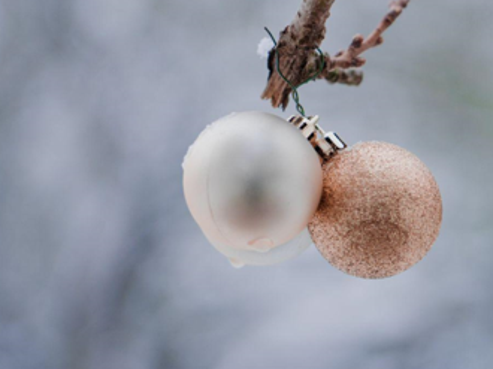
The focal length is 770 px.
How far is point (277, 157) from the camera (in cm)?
16.1
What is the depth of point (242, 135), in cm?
16.3
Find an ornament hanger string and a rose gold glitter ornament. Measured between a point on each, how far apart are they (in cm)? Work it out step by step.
Ornament hanger string: pixel (292, 84), depth ~ 18.2 cm
Rose gold glitter ornament: pixel (375, 211), depth ~ 16.6 cm
Difference in the image plane ~ 3.5 cm
Depth difference = 18.2 - 16.6 = 1.6 cm
Distance = sqrt(difference in the image plane**2 + depth difference**2) = sqrt(3.5**2 + 1.6**2) = 3.8 cm
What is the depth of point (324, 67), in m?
0.181
